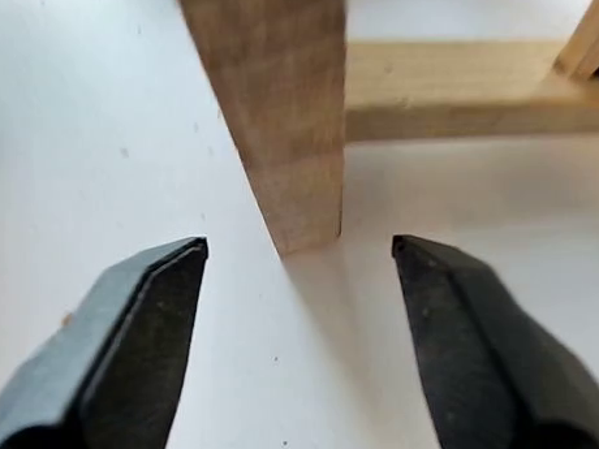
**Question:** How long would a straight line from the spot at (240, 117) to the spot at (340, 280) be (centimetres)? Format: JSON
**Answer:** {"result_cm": 7.4}

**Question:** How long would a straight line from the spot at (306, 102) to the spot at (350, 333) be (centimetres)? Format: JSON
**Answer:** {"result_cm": 7.8}

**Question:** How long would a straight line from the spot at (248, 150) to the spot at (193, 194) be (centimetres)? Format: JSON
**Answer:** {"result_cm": 7.1}

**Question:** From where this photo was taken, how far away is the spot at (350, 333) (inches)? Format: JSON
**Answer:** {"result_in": 4.9}

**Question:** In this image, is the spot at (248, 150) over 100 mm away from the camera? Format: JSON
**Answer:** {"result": false}

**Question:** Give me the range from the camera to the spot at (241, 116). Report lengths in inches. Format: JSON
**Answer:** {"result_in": 3.0}

